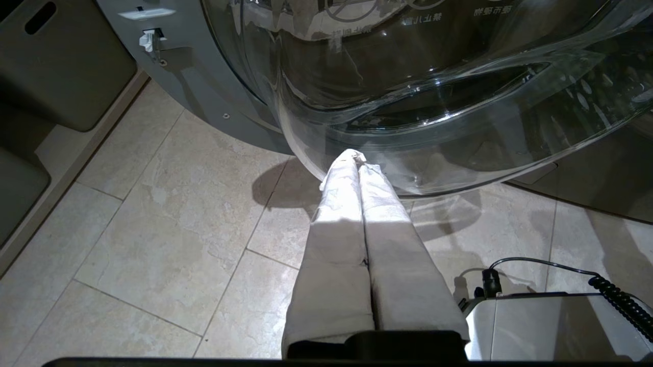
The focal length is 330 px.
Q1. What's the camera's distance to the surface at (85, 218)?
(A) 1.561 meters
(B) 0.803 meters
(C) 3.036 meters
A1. (B) 0.803 meters

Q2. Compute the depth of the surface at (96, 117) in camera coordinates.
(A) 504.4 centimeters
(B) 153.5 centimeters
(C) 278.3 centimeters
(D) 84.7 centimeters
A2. (D) 84.7 centimeters

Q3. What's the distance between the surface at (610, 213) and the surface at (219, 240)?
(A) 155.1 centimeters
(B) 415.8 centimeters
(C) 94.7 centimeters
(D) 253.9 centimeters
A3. (C) 94.7 centimeters

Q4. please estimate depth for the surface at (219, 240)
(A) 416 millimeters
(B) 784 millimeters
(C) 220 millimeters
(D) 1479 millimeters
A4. (B) 784 millimeters

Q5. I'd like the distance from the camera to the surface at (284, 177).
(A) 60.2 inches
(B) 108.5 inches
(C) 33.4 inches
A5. (C) 33.4 inches

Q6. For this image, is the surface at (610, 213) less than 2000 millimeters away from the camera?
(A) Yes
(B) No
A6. (A) Yes

